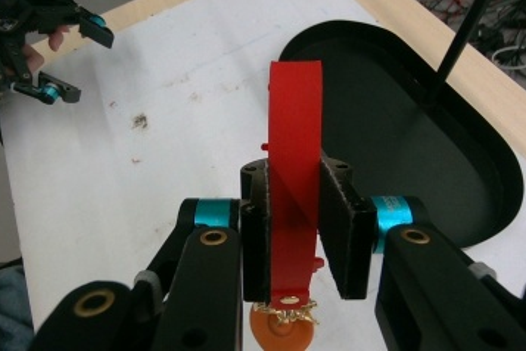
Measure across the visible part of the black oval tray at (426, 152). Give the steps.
Real size ~ 29.8 cm
Edge pixels: (298, 36), (499, 231)
Size in pixels = sqrt((499 - 298)**2 + (231 - 36)**2) = 280 px
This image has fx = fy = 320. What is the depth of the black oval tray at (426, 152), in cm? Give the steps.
Depth = focal length * real size / size in pixels = 320 * 29.8 / 280 = 34.1 cm
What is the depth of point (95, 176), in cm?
36.6
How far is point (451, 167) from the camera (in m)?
0.326
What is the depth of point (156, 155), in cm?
36.9
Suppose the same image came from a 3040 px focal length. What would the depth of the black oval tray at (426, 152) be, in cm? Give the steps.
Depth = focal length * real size / size in pixels = 3040 * 29.8 / 280 = 323.5 cm
